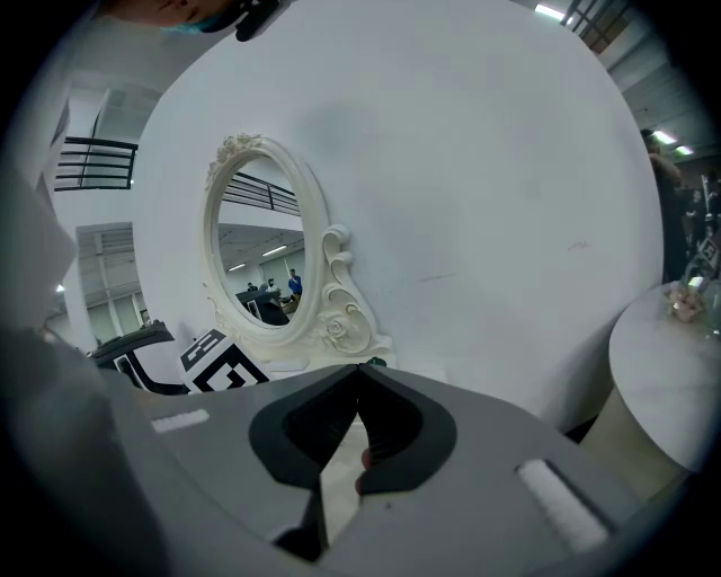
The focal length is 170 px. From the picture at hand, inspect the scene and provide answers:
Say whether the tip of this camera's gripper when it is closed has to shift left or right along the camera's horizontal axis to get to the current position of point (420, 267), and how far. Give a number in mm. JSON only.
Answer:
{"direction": "right", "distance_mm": 144}

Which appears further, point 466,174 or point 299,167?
point 299,167

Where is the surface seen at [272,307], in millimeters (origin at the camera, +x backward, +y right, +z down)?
(-1360, -766, 199)

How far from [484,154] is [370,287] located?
1.376 ft

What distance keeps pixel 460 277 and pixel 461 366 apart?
0.249 metres

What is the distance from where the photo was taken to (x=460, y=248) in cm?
34.8

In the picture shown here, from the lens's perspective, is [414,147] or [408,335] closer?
[414,147]

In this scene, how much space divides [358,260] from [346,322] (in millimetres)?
154

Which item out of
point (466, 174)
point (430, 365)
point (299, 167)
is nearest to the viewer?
point (466, 174)

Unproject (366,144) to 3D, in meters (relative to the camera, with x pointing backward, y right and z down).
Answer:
(-0.330, 0.013, -0.322)

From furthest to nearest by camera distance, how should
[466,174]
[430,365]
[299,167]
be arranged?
[430,365] → [299,167] → [466,174]

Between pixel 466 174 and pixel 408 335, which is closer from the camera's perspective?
pixel 466 174

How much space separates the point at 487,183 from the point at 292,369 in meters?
0.669

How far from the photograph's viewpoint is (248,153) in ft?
1.283

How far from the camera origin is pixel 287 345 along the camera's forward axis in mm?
479

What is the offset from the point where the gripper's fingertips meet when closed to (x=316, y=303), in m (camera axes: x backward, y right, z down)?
(-0.310, -0.106, -0.003)

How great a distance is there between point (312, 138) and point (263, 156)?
0.581ft

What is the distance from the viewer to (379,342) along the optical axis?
16.12 inches

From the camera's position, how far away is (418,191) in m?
0.337

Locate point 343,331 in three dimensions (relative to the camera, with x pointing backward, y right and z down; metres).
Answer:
(-0.402, -0.044, 0.116)

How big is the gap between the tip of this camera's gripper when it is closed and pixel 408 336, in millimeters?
351

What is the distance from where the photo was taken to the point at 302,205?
0.367 m

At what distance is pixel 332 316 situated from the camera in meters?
0.413

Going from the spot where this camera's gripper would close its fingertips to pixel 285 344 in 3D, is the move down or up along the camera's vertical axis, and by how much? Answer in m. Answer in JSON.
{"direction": "down", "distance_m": 0.130}

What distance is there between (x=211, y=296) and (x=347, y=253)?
0.593 metres

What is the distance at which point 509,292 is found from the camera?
13.22 inches

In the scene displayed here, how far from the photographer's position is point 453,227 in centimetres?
34.0
